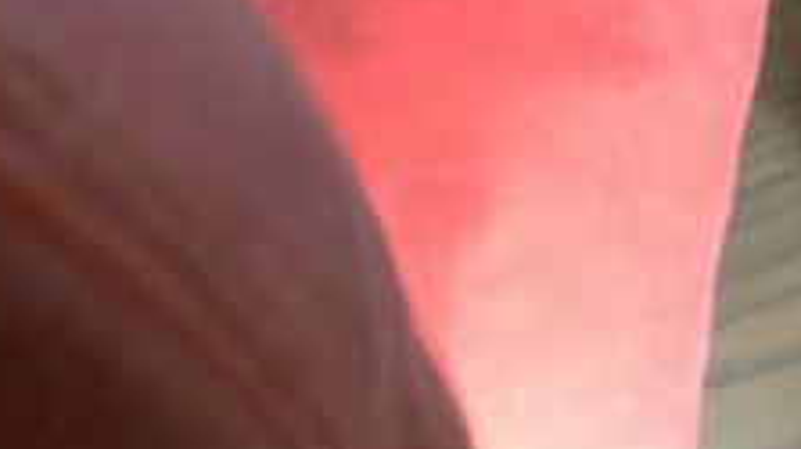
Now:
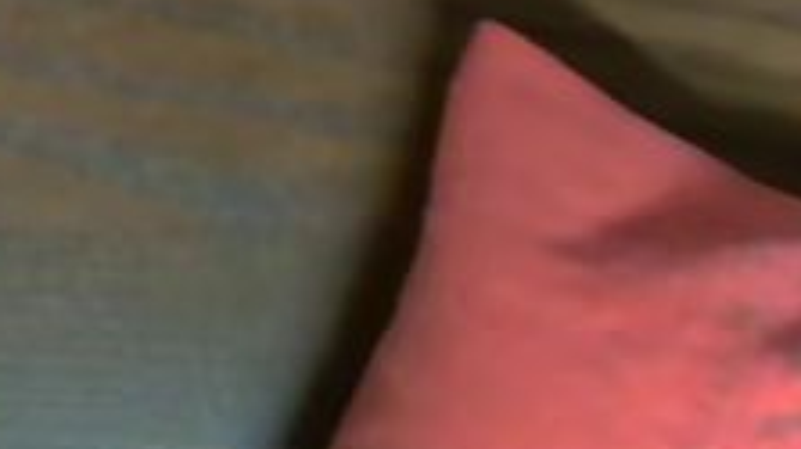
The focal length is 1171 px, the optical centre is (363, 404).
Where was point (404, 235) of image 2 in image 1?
out of view
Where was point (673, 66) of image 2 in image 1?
out of view
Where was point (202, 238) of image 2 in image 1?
out of view
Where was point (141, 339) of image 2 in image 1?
out of view
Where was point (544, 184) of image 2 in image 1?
out of view
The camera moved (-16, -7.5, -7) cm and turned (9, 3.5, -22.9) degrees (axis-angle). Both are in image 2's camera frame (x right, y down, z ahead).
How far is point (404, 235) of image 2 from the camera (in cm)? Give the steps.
In image 1: out of view, so can't triangulate
Estimated depth ~ 23.7 cm
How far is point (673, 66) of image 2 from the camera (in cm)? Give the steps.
In image 1: out of view, so can't triangulate
Estimated depth ~ 23.8 cm
